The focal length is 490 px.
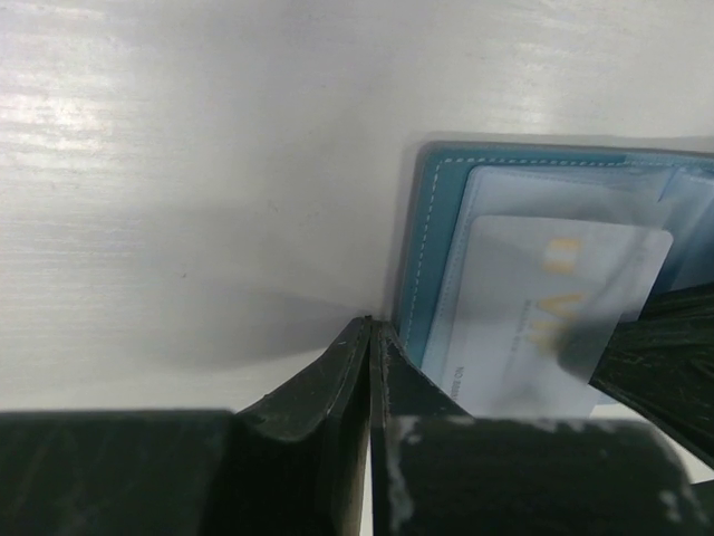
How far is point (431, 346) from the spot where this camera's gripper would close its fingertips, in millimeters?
19

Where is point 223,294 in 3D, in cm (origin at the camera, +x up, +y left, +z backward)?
(-0.7, 3.6, -13.3)

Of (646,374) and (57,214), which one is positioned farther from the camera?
(646,374)

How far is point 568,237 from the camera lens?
13.2 cm

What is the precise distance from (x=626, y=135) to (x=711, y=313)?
0.179ft

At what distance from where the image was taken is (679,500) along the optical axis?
1.17 inches

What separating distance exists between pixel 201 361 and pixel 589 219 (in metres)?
0.120

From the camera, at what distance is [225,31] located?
9.8cm

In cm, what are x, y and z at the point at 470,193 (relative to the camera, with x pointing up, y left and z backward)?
(2.0, -3.0, -12.6)

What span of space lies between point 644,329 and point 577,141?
56 millimetres

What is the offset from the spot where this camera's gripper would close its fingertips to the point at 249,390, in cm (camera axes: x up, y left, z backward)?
(-2.0, 3.9, -0.6)

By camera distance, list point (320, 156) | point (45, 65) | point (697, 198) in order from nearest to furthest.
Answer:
point (45, 65)
point (320, 156)
point (697, 198)

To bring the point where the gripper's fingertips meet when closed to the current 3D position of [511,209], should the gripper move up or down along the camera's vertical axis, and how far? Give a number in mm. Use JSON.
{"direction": "up", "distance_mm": 34}

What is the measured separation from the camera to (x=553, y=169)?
127 mm

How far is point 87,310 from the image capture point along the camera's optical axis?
0.415 feet

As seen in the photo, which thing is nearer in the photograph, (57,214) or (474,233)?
(57,214)

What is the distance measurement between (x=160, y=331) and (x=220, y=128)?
2.34 inches

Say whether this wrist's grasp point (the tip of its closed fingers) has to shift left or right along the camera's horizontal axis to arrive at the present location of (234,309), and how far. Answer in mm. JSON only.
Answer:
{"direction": "left", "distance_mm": 39}

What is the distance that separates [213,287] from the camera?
0.131m

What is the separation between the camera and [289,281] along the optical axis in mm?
135

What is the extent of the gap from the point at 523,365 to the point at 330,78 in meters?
0.105

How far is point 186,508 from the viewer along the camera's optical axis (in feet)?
0.101

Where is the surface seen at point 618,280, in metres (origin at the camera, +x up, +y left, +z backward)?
(-0.004, -0.077, -0.136)

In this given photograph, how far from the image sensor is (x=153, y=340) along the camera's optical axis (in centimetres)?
13.6

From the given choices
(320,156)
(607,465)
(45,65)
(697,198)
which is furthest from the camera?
(697,198)

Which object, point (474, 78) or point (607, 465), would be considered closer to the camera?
point (607, 465)

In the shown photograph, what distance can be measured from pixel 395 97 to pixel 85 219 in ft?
0.250
